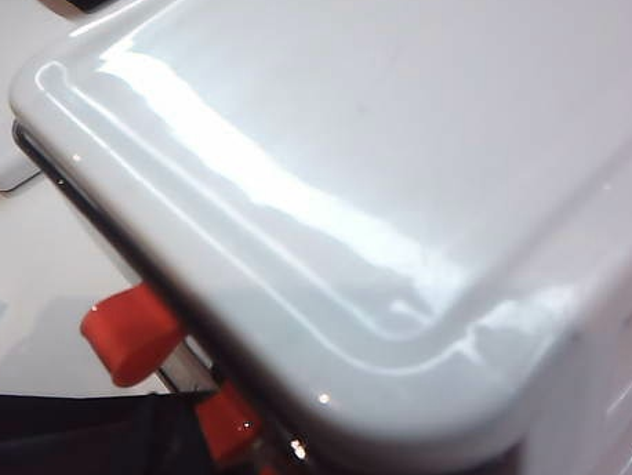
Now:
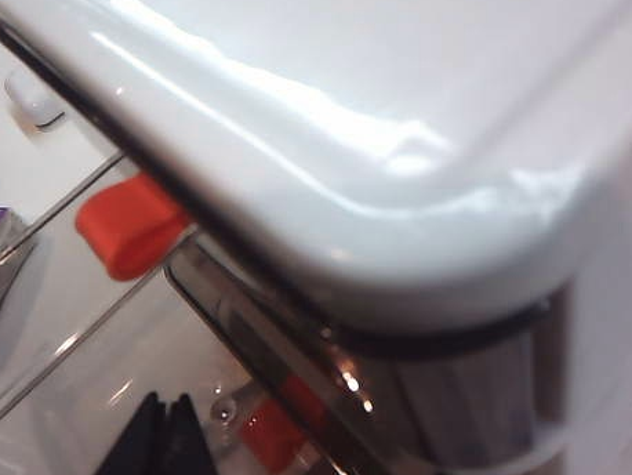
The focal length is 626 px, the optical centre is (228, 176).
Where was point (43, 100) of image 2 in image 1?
[10, 166]
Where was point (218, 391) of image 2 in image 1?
hidden
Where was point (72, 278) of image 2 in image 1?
[22, 345]
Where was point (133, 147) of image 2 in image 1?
moved
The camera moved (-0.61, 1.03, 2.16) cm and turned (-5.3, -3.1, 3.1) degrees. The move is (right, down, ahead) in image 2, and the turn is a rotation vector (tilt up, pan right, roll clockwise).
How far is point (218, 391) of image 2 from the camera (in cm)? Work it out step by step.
In image 1: hidden, so can't triangulate
Depth ≈ 22.9 cm
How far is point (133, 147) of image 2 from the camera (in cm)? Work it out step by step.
In image 1: it moved, so can't triangulate
Depth ≈ 8.4 cm
